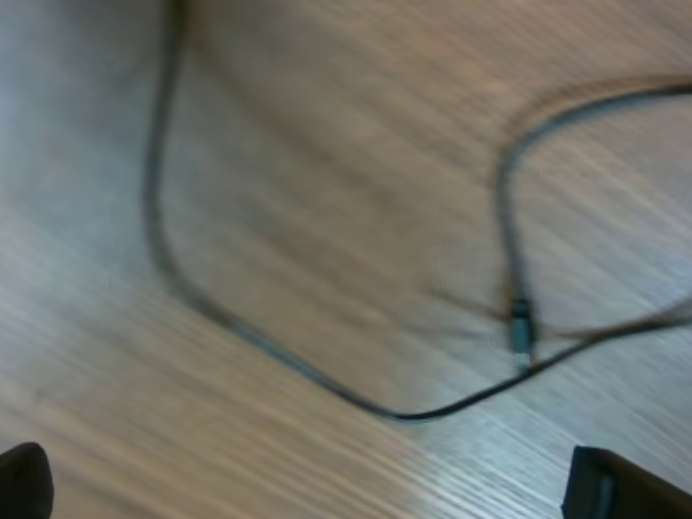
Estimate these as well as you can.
how far is the spot at pixel (271,60) from the spot at pixel (41,420) in real life
Round it.
9 inches
Is it more than 5.2 inches from the camera to the spot at pixel (398,257)? Reply YES or NO.
YES
how far away is the spot at pixel (572,423) from the spot at pixel (36,115)
Round it.
10 inches
quick q: the spot at pixel (41,420) farther from cam than the spot at pixel (271,60)? Reply YES or NO.
YES
The spot at pixel (572,423) and the spot at pixel (36,115): which of them is farther from the lens?
the spot at pixel (572,423)
How far off is the spot at pixel (234,205) from whoever took this picture? Round it.
8 inches
